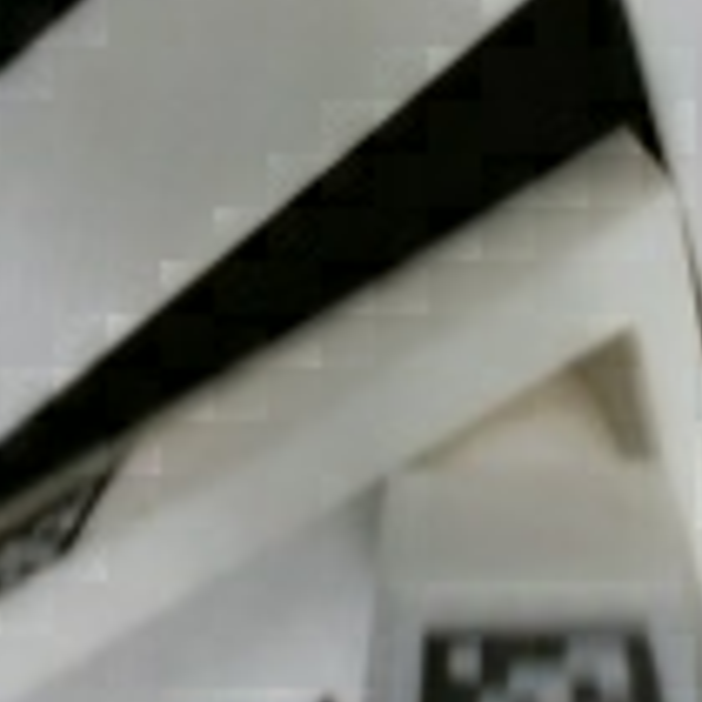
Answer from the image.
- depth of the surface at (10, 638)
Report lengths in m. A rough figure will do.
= 0.13
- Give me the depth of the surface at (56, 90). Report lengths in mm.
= 117
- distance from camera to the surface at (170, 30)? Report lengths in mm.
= 114
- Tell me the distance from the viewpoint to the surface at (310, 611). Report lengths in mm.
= 133
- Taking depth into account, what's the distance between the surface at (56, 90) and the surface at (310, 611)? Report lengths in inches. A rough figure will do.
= 2
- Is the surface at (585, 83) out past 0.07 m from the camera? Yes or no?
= Yes.
